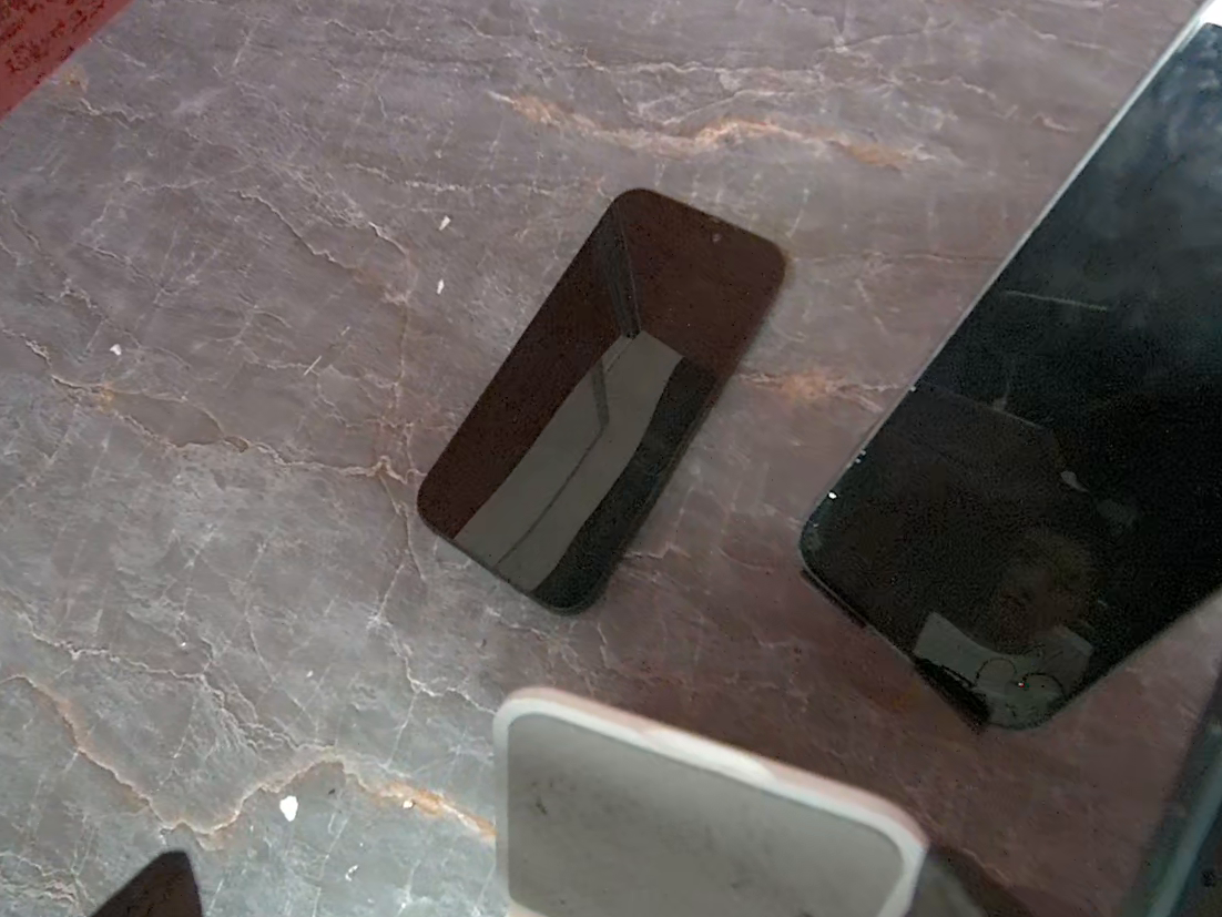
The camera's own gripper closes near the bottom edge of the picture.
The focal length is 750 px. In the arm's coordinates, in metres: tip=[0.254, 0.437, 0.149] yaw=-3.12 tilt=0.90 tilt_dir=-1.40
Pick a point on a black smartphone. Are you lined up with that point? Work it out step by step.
Black smartphone: at (560, 455)
Where the gripper would land if lowered vertically: (580, 877)
Gap right in the picture ≈ -0.014 m
Gap up in the picture ≈ 0.117 m
Picture right, in the arm's axes = (cos(yaw), sin(yaw)) = (cos(-3.12), sin(-3.12)) = (-1.000, -0.022)
Picture up, in the arm's axes = (-sin(yaw), cos(yaw)) = (0.022, -1.000)
Move = gap right × picture right + gap up × picture up = -0.014 × (-1.000, -0.022) + 0.117 × (0.022, -1.000) = (0.017, -0.117) m
Target = tip + move = (0.254, 0.437) + (0.017, -0.117) = (0.271, 0.320) m
Distance to move = √(0.017² + (-0.117)²) = 0.118 m
Lined up (within 0.02 m)? 0.118 ≥ 0.02, so no
